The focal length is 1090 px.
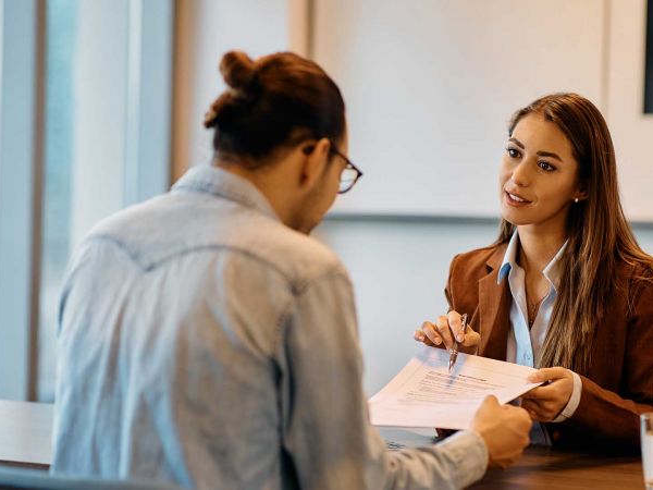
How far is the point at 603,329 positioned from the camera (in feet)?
7.09

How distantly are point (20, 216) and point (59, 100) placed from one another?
0.54 metres

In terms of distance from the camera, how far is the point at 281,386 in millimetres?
1291

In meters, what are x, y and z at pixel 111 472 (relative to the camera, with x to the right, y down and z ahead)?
(-0.26, 0.28, 1.34)

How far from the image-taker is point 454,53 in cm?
370

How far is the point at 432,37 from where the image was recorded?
3722 millimetres

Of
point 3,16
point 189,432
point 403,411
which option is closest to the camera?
point 189,432

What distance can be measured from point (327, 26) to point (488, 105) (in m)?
0.65

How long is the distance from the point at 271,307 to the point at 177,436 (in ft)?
0.60

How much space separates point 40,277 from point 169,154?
2.37ft

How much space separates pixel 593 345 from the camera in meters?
2.16

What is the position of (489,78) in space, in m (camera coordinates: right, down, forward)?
(0.55, -0.56, 3.66)

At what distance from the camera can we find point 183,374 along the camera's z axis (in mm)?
1269

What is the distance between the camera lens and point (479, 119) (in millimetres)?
3667

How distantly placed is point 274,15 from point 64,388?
2610 millimetres

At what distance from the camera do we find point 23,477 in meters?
1.10

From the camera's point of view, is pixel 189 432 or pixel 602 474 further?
pixel 602 474

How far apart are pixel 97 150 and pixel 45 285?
574 millimetres

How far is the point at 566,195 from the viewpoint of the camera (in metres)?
2.31

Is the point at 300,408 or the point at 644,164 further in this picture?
the point at 644,164

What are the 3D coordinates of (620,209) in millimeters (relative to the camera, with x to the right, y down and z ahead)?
(635, -76, 2332)

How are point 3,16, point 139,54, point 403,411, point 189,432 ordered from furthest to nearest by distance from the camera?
point 139,54 → point 3,16 → point 403,411 → point 189,432
